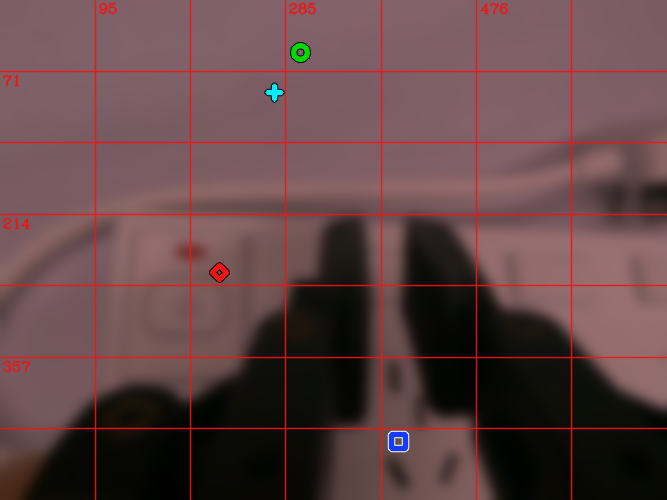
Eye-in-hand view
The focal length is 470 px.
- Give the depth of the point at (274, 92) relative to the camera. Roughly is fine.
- roughly 160 mm
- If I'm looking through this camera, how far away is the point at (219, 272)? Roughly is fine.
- roughly 116 mm
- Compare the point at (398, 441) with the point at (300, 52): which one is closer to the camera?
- the point at (398, 441)
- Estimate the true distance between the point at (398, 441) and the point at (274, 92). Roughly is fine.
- roughly 117 mm
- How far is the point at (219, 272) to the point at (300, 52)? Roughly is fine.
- roughly 93 mm
